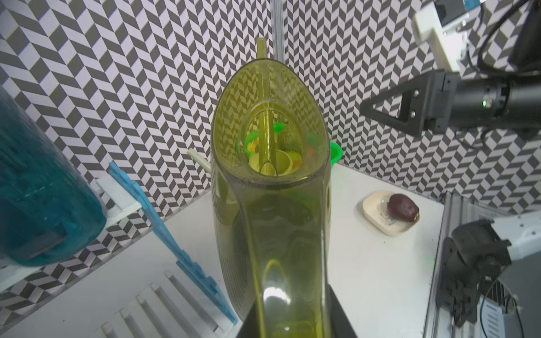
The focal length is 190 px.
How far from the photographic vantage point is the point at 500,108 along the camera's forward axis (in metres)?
0.229

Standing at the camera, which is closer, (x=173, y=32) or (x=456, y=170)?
(x=173, y=32)

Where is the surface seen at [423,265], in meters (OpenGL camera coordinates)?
(0.352, -0.207, -0.469)

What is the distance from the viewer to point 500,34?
0.434 metres

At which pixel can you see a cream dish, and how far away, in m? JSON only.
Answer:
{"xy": [377, 210], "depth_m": 0.588}

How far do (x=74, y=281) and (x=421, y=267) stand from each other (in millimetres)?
858

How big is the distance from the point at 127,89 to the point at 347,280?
677 millimetres

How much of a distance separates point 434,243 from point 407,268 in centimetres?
12.4

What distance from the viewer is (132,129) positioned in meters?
0.490

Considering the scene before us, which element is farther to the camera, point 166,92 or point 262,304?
point 166,92

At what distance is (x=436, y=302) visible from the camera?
15.99 inches

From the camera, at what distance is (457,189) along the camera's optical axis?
636 mm

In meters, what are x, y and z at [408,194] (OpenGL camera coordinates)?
(0.433, -0.056, -0.649)

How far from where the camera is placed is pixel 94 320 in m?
0.399

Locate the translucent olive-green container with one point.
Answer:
[269,204]

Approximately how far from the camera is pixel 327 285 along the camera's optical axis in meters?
0.072

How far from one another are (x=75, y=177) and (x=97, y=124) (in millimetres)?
342

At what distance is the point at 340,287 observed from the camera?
43.6cm

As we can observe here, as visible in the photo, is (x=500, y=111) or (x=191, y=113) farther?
(x=191, y=113)
